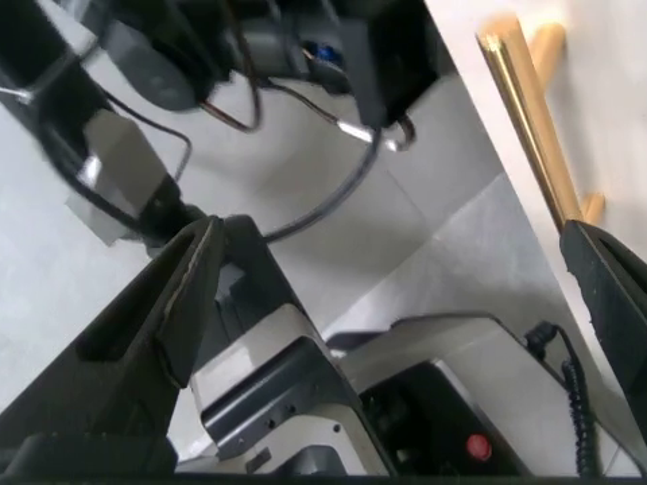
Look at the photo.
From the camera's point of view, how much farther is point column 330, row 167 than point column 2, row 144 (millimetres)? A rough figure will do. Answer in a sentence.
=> The distance from the camera to point column 330, row 167 minus the distance to point column 2, row 144 comes out to 197 millimeters.
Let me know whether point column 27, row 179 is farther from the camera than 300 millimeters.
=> yes
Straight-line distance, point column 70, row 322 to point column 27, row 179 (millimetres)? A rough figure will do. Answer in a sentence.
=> Point column 70, row 322 and point column 27, row 179 sit about 259 millimeters from each other.
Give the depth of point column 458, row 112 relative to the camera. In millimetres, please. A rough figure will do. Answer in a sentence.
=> As far as I can tell, point column 458, row 112 is 778 millimeters from the camera.
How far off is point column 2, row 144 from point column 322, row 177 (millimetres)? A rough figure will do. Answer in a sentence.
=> A string stretched from point column 322, row 177 to point column 2, row 144 would measure 442 millimeters.
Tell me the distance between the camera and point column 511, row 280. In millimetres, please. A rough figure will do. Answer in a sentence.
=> From the viewpoint of this photo, point column 511, row 280 is 778 millimeters away.
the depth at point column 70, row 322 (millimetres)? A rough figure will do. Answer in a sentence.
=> The depth at point column 70, row 322 is 752 millimeters.
